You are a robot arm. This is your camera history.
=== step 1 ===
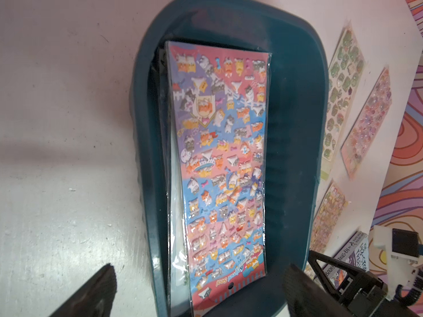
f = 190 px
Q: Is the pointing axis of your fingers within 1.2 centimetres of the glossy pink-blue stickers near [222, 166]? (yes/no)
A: no
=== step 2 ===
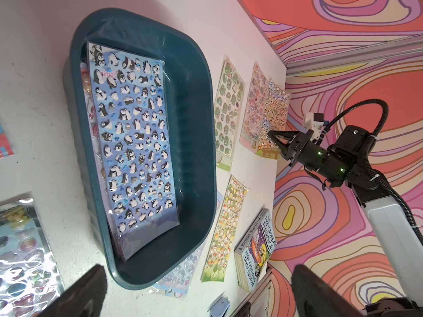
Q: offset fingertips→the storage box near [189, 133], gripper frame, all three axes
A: left by 1.2 centimetres; up by 0.5 centimetres; forward by 21.0 centimetres
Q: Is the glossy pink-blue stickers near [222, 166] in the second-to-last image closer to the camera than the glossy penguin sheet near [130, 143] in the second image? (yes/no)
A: yes
